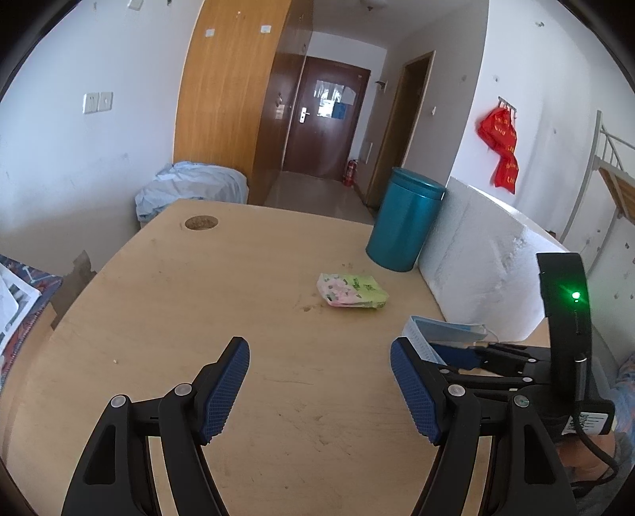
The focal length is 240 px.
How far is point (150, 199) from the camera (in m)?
0.97
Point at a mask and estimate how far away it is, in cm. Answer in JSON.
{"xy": [445, 331], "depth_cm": 20.7}
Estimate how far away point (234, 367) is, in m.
0.09
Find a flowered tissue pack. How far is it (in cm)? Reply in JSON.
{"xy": [351, 289], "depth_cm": 27.6}
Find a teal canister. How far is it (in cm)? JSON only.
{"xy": [405, 222], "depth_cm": 32.1}
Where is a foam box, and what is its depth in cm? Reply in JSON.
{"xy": [484, 270], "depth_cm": 22.3}
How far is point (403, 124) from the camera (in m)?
2.27
